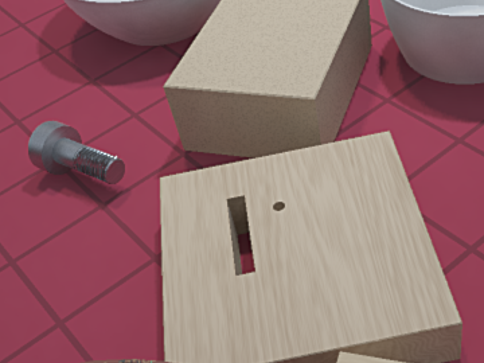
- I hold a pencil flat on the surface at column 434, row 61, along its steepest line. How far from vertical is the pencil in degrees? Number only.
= 18
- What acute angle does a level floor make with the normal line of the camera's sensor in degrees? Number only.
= 42
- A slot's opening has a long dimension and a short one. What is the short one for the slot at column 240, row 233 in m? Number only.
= 0.01
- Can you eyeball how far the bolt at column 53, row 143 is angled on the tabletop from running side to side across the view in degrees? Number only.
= 36
